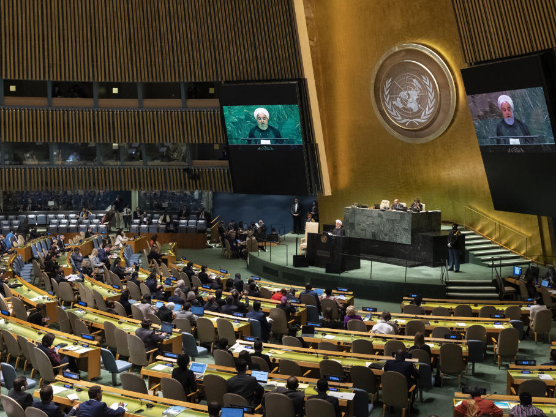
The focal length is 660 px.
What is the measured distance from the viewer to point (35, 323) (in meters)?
11.6

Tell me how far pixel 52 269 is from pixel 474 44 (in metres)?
12.7

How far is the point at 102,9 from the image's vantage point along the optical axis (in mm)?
25053

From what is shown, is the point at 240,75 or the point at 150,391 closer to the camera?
the point at 150,391

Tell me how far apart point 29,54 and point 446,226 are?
16636mm

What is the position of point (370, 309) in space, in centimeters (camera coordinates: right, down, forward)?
(182, 200, 1312)

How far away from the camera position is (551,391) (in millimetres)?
9028

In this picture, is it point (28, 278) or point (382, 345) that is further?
point (28, 278)

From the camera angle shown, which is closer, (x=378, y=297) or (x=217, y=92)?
(x=378, y=297)

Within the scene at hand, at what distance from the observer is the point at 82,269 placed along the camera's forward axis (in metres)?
16.8

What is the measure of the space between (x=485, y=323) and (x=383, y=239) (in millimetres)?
7373

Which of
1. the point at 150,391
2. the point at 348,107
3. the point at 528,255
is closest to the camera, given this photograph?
the point at 150,391

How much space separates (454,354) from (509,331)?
1640mm

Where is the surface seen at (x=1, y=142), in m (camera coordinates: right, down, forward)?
(-11.03, -2.61, 26.49)

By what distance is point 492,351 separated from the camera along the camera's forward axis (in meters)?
12.7

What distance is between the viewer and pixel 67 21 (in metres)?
25.0

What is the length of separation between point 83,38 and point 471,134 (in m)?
14.8

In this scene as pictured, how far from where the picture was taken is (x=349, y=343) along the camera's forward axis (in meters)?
11.0

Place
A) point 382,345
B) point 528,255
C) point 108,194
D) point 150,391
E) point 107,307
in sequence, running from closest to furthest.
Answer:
point 150,391, point 382,345, point 107,307, point 528,255, point 108,194

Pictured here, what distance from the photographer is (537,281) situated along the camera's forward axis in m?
16.6

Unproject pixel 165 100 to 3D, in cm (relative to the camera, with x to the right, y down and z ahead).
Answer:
(-454, -438, 2685)

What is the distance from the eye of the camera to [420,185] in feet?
72.5

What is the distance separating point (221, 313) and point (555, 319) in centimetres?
790
